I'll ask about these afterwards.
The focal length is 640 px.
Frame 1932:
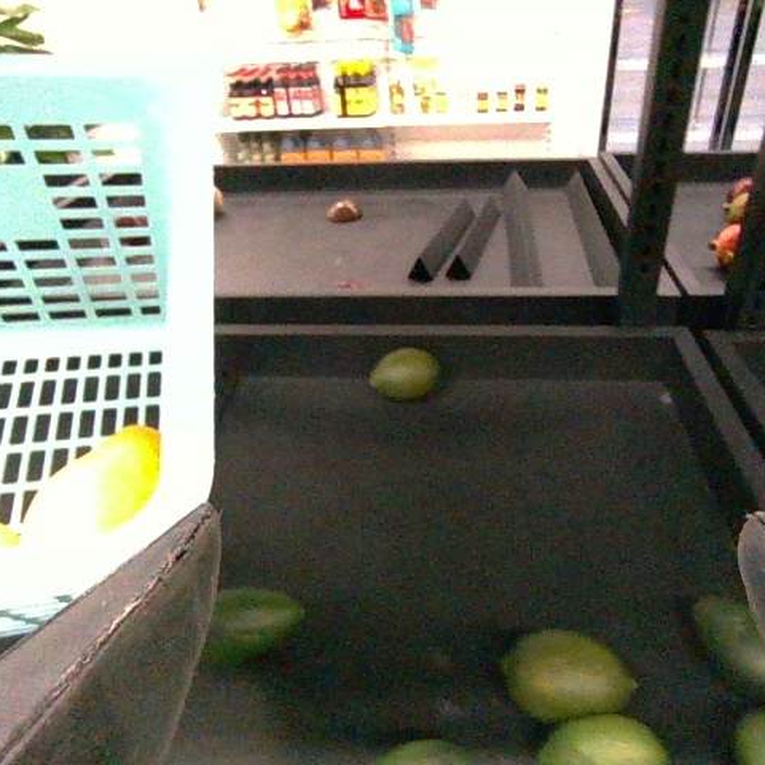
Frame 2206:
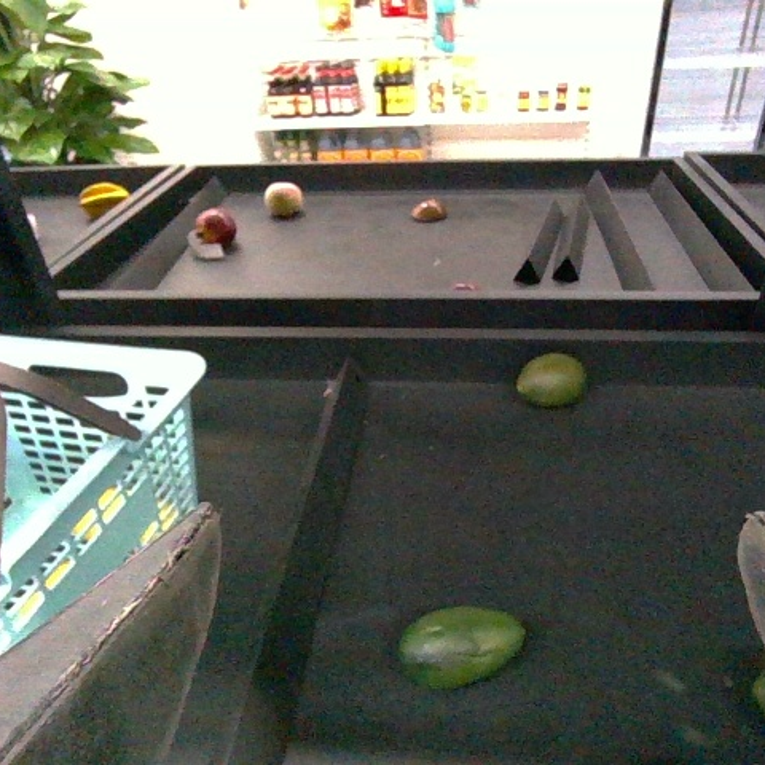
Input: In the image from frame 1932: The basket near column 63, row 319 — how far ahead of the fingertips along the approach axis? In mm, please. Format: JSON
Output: {"result_mm": 326}
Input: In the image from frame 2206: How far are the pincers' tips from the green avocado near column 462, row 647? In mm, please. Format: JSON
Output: {"result_mm": 435}
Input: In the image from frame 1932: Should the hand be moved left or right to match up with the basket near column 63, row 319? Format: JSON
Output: {"result": "left"}
